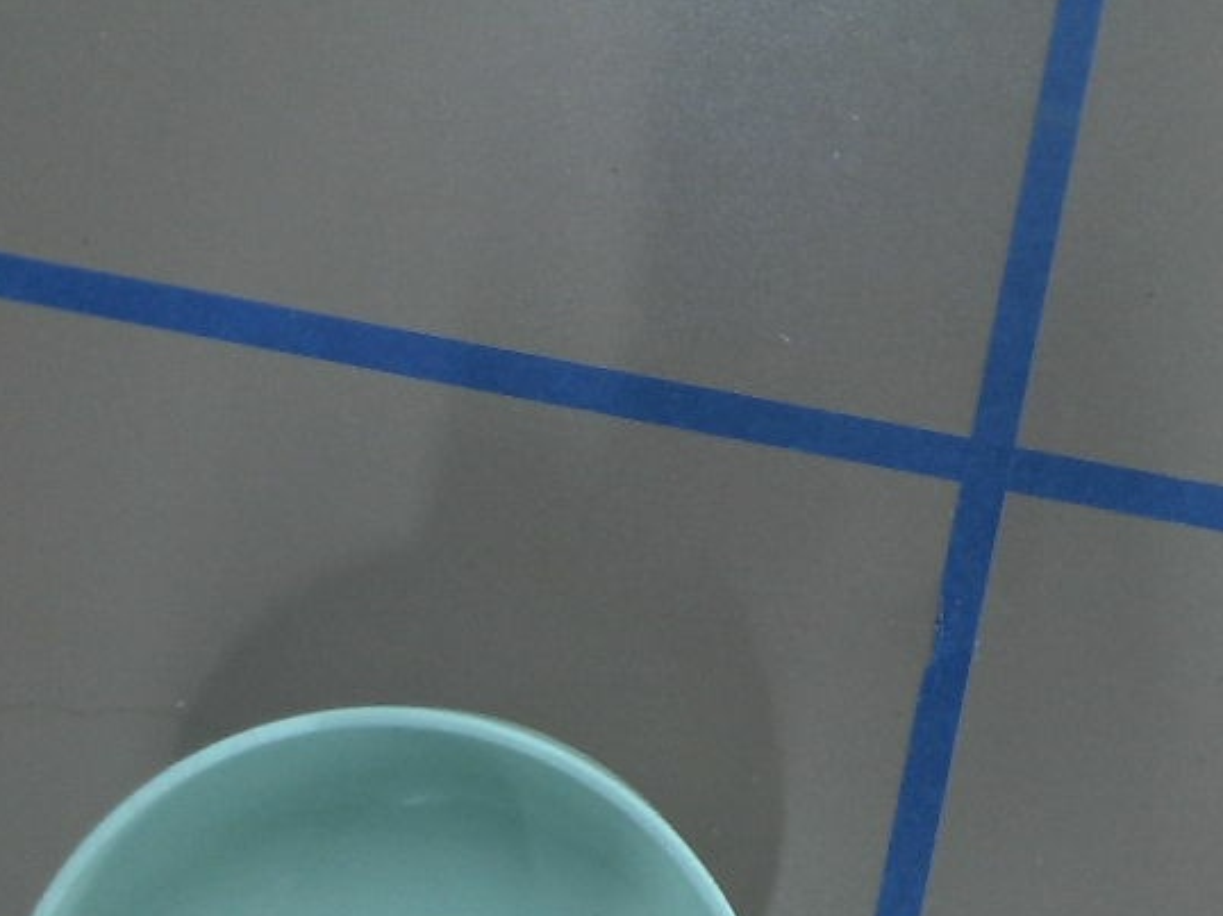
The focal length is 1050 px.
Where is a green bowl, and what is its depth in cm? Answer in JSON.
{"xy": [344, 878], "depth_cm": 22.4}
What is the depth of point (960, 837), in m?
0.234
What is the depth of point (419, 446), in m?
0.235
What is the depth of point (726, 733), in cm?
23.5
